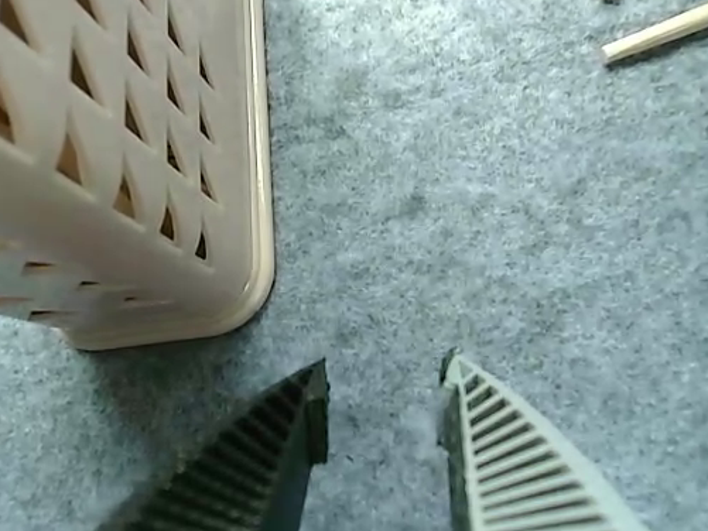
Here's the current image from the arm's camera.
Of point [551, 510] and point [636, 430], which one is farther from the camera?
point [636, 430]

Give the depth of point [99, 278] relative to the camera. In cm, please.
13.2 cm

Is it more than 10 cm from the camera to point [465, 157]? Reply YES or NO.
YES

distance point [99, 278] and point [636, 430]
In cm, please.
12.3 cm

